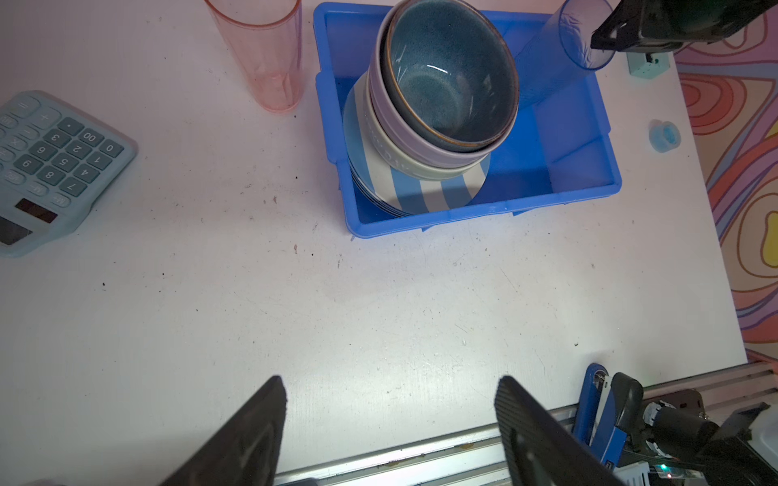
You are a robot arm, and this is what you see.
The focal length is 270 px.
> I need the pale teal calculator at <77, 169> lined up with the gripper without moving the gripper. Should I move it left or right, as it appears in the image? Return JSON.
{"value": "right"}
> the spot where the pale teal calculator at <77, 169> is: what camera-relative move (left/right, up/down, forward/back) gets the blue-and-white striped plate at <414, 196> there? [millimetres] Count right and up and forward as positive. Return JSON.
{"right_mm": -358, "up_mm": 19, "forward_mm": -54}
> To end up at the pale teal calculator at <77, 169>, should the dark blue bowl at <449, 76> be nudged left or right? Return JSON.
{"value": "left"}
